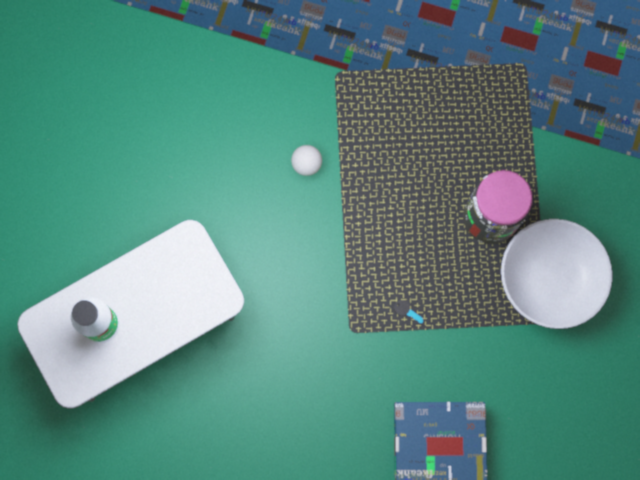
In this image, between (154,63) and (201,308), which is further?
(154,63)

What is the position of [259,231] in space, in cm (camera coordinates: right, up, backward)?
(-8.5, 1.2, -160.1)

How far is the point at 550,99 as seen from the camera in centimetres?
237.3

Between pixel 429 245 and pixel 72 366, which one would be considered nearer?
pixel 72 366

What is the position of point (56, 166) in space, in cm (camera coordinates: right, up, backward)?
(-37.4, 10.4, -161.7)

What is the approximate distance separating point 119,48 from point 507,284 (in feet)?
2.14

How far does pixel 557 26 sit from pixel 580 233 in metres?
0.96

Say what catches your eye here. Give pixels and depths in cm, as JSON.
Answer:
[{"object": "jar", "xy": [497, 207], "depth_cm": 147.6}, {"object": "ball", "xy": [306, 160], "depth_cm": 157.8}]

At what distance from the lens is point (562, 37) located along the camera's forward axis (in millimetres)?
2401

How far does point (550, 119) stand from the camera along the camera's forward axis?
7.757 ft

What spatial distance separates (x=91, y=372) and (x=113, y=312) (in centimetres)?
8.8

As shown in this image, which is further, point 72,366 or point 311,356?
point 311,356

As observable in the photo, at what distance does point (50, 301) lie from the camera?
4.861 feet

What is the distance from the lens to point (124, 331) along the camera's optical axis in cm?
147.4

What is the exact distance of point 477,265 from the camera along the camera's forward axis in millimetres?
1592

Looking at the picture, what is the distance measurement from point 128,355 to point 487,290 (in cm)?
50.0

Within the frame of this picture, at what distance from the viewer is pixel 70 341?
57.93 inches

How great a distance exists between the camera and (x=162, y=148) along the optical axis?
1.62 metres
